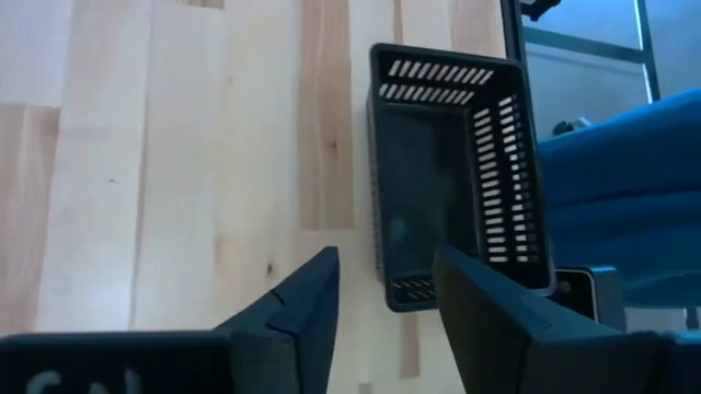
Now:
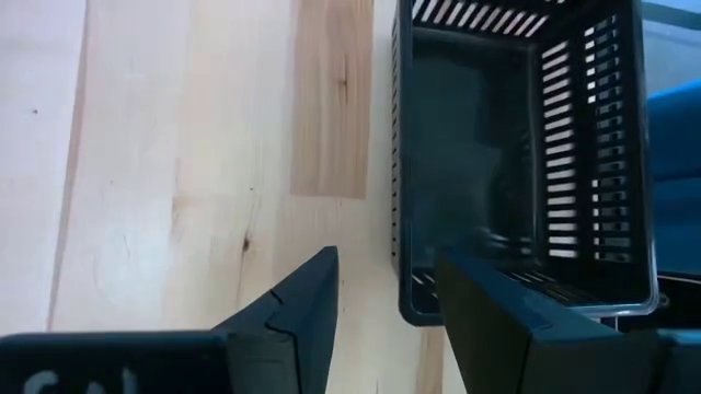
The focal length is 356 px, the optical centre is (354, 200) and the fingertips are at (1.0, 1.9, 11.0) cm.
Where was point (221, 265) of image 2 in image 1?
[252, 285]
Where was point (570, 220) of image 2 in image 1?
[500, 235]
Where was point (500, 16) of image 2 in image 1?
[441, 93]
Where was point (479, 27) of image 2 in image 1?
[427, 100]
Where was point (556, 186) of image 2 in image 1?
[490, 211]
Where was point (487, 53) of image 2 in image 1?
[435, 115]
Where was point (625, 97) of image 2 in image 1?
[526, 150]
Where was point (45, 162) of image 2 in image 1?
[120, 216]
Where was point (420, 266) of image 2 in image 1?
[397, 275]
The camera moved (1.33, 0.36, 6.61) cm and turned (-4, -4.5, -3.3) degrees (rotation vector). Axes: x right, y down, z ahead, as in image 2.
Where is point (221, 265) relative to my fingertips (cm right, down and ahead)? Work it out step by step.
Match in image 1: (252, 285)
Lens distortion: small
Corrected for the turn = (252, 285) rotated by (4, 4.5, 3.3) degrees = (279, 253)
Shift in x = 279 - 221 = 58 px
Pixels from centre = 279 - 354 = -75 px
Depth = (focal length · move right - pixels from centre · move ahead) / shift = (356 · 1.33 - (-75) · 6.61) / 58 = (473.48 - (-495.75)) / 58 = 969.23 / 58 = 16.7 cm
Right of the camera = (x - centre x) · depth / focal length = (221 - 354) · 16.7 / 356 = -6.2 cm
Down from the camera = (y - centre y) · depth / focal length = (265 - 200) · 16.7 / 356 = 3.0 cm
Offset = (right, down, depth) - fingertips = (-6.2, 3.0, 16.7) - (1.0, 1.9, 11.0) = (-7.2, 1.1, 5.7) cm
Is that point where the fingertips would close? no
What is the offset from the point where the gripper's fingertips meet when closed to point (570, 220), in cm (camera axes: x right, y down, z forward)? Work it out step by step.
Match in image 1: (500, 235)
Lens distortion: small
Corrected for the turn = (500, 235) rotated by (4, 4.5, 3.3) degrees = (531, 220)
Shift in x = 531 - 570 = -39 px
Pixels from centre = 531 - 354 = 177 px
Depth = (focal length · move right - pixels from centre · move ahead) / shift = (356 · 1.33 - 177 · 6.61) / (-39) = (473.48 - 1169.97) / (-39) = -696.49 / (-39) = 17.9 cm
Right of the camera = (x - centre x) · depth / focal length = (570 - 354) · 17.9 / 356 = 10.9 cm
Down from the camera = (y - centre y) · depth / focal length = (220 - 200) · 17.9 / 356 = 1.0 cm
Offset = (right, down, depth) - fingertips = (10.9, 1.0, 17.9) - (1.0, 1.9, 11.0) = (9.9, -0.9, 6.9) cm
Is that point where the fingertips would close? no
